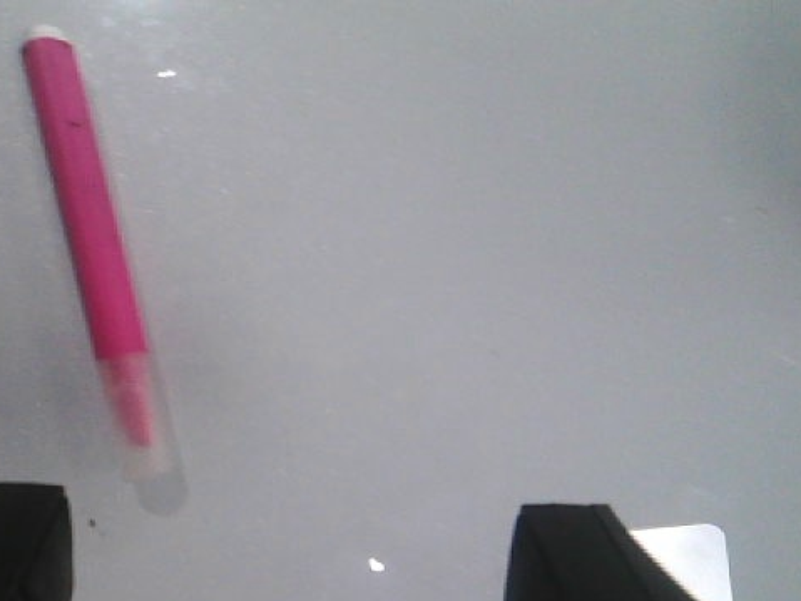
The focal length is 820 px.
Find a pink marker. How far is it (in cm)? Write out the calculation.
Position in the image: (111, 308)
Opposite edges: (72, 256), (121, 244)
Span in the image = √((121 - 72)² + (256 - 244)²) = 50 px
Actual span ≈ 1.5 cm
Distance from the camera = focal length × actual span / span in the image = 820 × 1.5 / 50 = 24.6 cm
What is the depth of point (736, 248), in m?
0.255
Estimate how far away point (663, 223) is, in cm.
25.5
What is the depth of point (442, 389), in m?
0.250
